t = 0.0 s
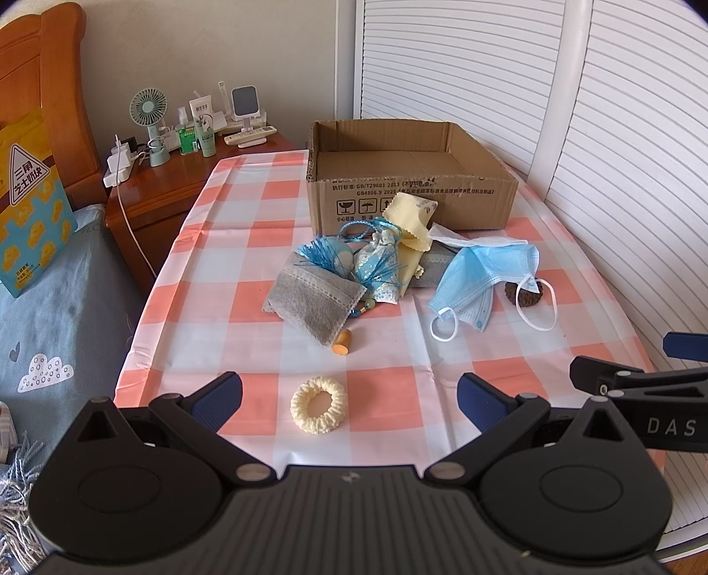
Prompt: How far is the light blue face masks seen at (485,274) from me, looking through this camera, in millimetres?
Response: 332

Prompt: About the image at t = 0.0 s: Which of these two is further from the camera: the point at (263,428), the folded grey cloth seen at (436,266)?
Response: folded grey cloth seen at (436,266)

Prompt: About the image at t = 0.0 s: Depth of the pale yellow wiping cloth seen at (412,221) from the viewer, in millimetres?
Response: 331

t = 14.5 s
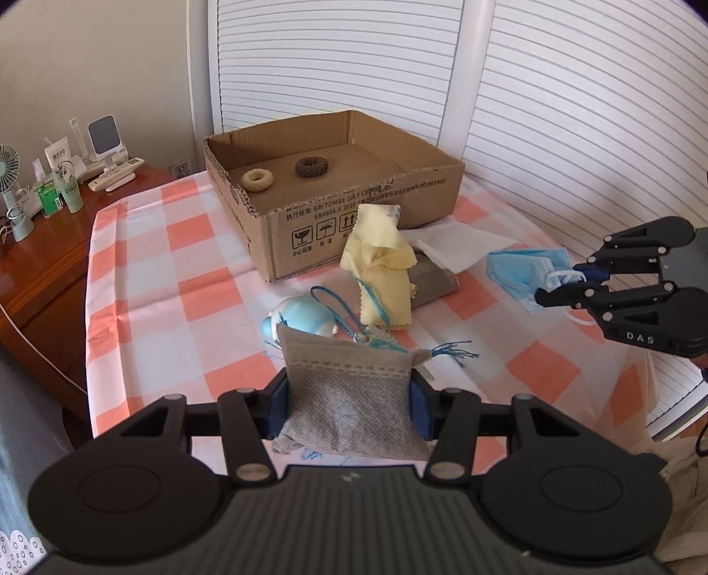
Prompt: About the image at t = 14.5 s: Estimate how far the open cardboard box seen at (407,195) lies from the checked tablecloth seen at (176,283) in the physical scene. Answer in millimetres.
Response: 252

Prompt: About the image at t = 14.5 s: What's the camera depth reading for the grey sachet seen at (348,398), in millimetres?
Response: 130

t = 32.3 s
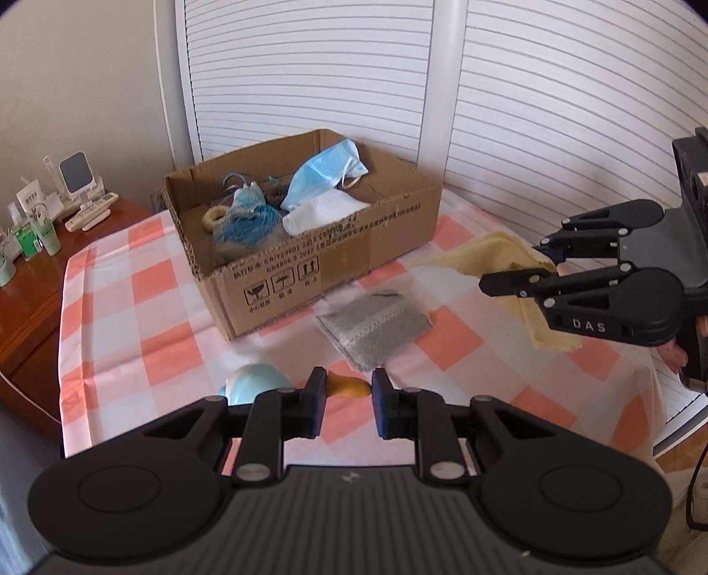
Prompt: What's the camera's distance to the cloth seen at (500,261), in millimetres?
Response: 217

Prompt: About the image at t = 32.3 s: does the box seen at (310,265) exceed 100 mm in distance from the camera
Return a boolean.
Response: true

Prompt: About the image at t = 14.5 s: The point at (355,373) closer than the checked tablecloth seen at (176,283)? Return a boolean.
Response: true

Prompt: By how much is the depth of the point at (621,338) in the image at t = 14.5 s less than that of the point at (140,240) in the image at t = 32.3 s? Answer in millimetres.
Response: 226

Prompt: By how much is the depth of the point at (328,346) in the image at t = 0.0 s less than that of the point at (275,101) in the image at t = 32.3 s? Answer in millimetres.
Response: 360

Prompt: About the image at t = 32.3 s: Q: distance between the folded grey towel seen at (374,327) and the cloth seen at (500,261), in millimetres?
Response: 114

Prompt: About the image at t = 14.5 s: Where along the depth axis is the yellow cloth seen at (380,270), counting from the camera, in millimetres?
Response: 292

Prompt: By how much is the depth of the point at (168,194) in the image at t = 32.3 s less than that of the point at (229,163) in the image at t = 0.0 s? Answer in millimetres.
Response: 211

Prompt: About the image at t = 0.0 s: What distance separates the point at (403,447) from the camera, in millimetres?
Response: 223

